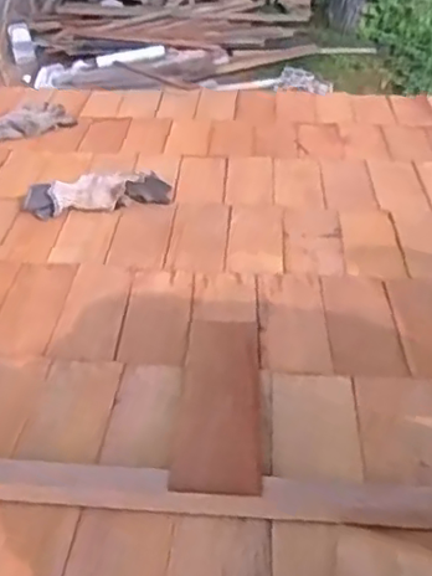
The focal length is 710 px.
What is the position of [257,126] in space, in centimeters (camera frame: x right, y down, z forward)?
(7.8, -30.9, 136.9)

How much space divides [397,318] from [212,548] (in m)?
0.411

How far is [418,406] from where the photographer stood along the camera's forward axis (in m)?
0.718

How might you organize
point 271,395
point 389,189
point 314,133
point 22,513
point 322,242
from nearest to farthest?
1. point 22,513
2. point 271,395
3. point 322,242
4. point 389,189
5. point 314,133

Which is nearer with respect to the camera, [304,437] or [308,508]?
[308,508]

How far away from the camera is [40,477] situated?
599 mm

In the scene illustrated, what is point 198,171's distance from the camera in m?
1.224

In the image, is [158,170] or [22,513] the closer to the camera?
[22,513]

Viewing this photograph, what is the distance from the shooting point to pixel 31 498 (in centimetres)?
59.5

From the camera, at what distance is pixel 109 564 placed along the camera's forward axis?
0.547m

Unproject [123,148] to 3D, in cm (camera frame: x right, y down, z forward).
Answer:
(-17.4, -26.3, 133.4)

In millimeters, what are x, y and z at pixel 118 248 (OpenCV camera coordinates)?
(-134, -54, 973)

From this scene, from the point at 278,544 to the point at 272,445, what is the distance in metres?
0.107

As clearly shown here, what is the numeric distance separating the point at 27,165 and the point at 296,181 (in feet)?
1.534

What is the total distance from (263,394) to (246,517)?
160mm

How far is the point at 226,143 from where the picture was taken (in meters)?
1.297

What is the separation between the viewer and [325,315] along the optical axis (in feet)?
2.807

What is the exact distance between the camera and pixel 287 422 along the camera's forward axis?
694 mm

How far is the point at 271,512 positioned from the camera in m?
0.592

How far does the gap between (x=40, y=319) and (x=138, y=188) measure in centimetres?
33.4

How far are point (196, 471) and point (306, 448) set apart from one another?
0.384ft

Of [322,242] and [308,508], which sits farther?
[322,242]

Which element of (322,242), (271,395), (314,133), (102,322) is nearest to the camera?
(271,395)
